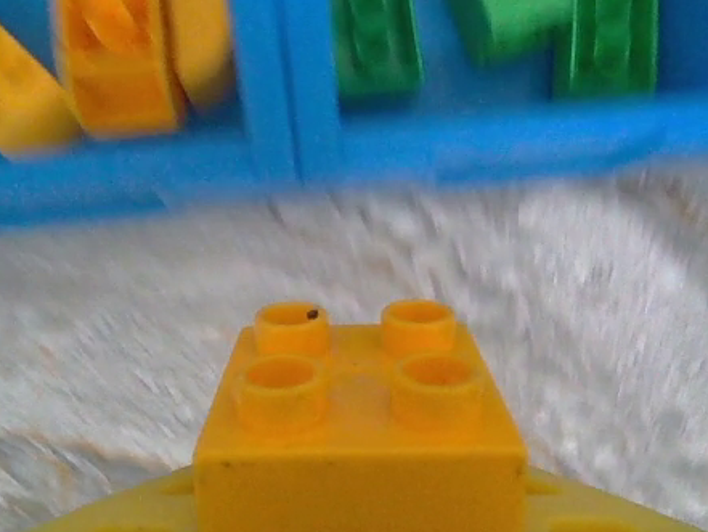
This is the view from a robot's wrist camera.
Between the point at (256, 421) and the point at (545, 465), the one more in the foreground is the point at (256, 421).
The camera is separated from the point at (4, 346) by 23 centimetres.
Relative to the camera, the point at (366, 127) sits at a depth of 19 centimetres.
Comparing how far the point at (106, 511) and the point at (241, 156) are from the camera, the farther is the point at (241, 156).
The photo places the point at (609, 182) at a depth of 25 centimetres.
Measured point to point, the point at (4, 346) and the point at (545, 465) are 21 centimetres apart.
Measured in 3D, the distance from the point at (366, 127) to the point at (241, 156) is 4 centimetres.
